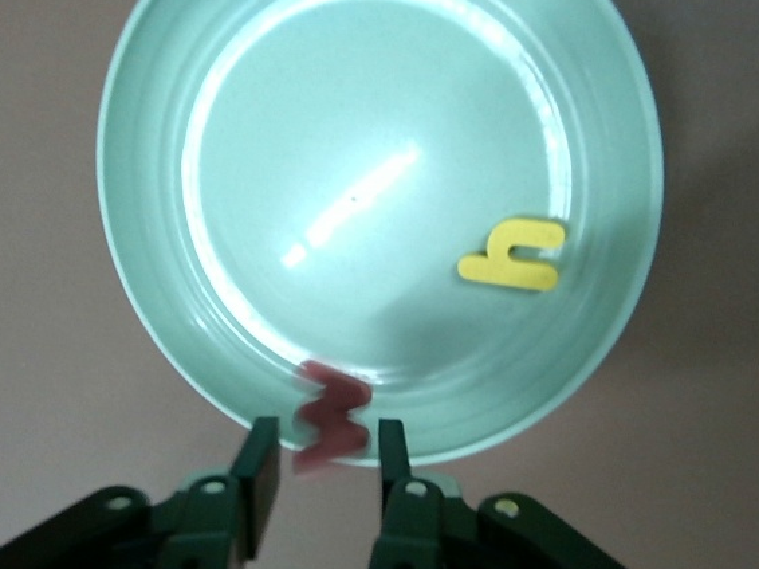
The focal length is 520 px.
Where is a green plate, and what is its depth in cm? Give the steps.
Position in the image: (330, 113)
Edge pixels: (101, 201), (661, 201)
Size in the image = 661 - 101 = 560 px
True size ≈ 19.7 cm
Depth = focal length · true size / size in the image = 520 · 19.7 / 560 = 18.3 cm
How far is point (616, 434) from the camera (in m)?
0.19
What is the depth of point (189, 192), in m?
0.21
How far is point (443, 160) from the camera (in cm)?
18.4
